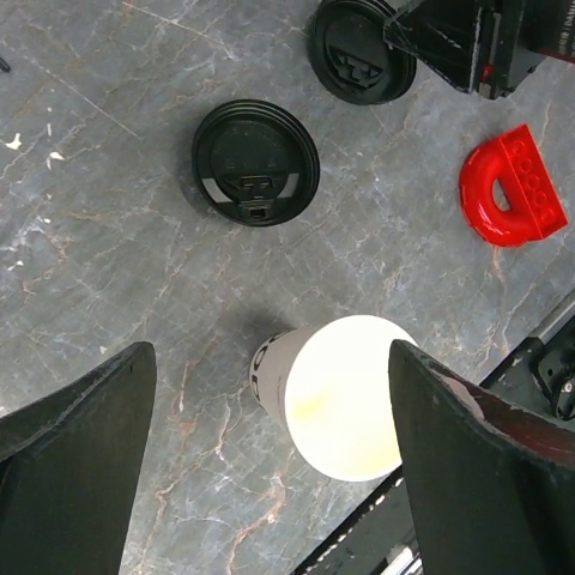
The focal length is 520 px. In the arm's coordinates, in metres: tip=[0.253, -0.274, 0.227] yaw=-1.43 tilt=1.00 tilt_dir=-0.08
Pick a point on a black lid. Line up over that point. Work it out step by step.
Black lid: pixel (252, 149)
Spot straight below the gripper: (167, 341)
Offset right in the image: about 0.057 m
Offset up in the image: about 0.137 m
Image right, in the arm's axes = (cos(yaw), sin(yaw)) = (cos(-1.43), sin(-1.43)) = (0.140, -0.990)
Image up, in the arm's axes = (-sin(yaw), cos(yaw)) = (0.990, 0.140)
Move = offset right * image right + offset up * image up = 0.057 * (0.140, -0.990) + 0.137 * (0.990, 0.140) = (0.144, -0.037) m
New position = tip + move = (0.253, -0.274) + (0.144, -0.037) = (0.397, -0.311) m
Distance to move = sqrt(0.144^2 + (-0.037)^2) = 0.149 m
Lined up before the move (within 0.02 m)? 0.149 >= 0.02, so no
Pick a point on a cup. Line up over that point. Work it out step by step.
Cup: pixel (319, 365)
Spot straight below the gripper: (167, 341)
Offset right in the image: about 0.064 m
Offset up in the image: about -0.011 m
Image right, in the arm's axes = (cos(yaw), sin(yaw)) = (cos(-1.43), sin(-1.43)) = (0.140, -0.990)
Image up, in the arm's axes = (-sin(yaw), cos(yaw)) = (0.990, 0.140)
Move = offset right * image right + offset up * image up = 0.064 * (0.140, -0.990) + (-0.011) * (0.990, 0.140) = (-0.002, -0.065) m
New position = tip + move = (0.253, -0.274) + (-0.002, -0.065) = (0.251, -0.339) m
Distance to move = sqrt((-0.002)^2 + (-0.065)^2) = 0.065 m
Lined up before the move (within 0.02 m)? 0.065 >= 0.02, so no
